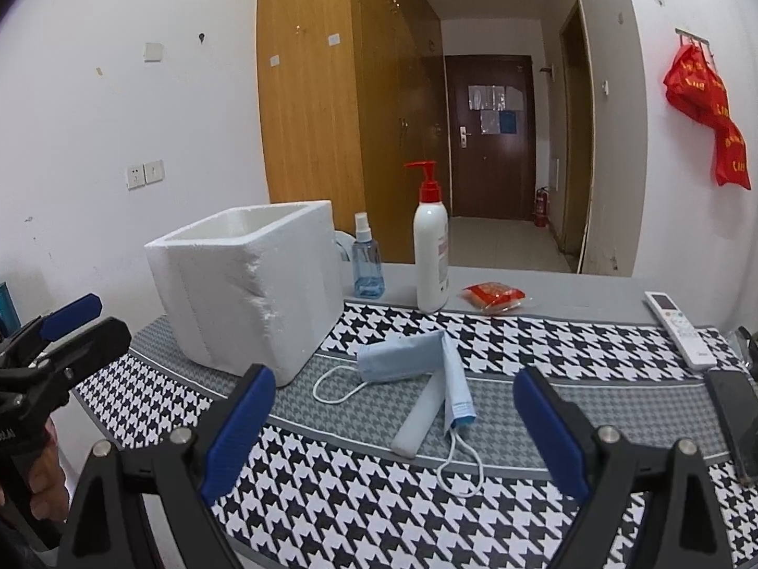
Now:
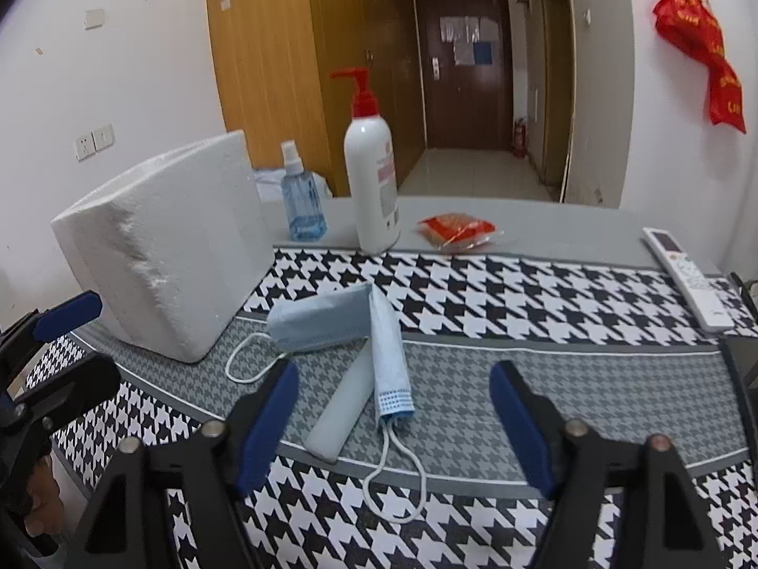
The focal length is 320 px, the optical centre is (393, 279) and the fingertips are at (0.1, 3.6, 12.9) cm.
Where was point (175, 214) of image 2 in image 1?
[286, 264]
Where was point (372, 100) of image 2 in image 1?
[437, 189]
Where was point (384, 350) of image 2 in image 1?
[455, 375]
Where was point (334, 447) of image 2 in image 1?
[413, 447]
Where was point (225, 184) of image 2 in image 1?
[317, 244]
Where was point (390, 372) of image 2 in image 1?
[460, 389]
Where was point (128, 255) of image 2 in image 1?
[247, 290]
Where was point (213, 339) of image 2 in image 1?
[297, 370]
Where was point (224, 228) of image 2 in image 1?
[315, 280]
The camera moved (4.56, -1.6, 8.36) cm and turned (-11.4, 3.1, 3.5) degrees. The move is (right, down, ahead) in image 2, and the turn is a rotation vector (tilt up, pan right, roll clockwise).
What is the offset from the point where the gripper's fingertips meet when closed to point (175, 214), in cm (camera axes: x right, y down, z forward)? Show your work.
In image 1: (286, 264)
Lens distortion: too large to triangulate
Estimated depth: about 20.5 cm
Right of the camera: about -17.1 cm
Down from the camera: about -5.1 cm
Offset = (right, down, depth) - fingertips = (-17.1, -5.1, 20.5) - (0.1, 3.6, 12.9) = (-17.2, -8.7, 7.6) cm
Would closing now pinch that exact spot? no
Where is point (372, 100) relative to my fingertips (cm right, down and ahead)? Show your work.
In image 1: (437, 189)
Lens distortion: too large to triangulate
Estimated depth: about 28.0 cm
Right of the camera: about -2.1 cm
Down from the camera: about -17.6 cm
Offset = (right, down, depth) - fingertips = (-2.1, -17.6, 28.0) - (0.1, 3.6, 12.9) = (-2.2, -21.2, 15.1) cm
Would closing now pinch that exact spot? no
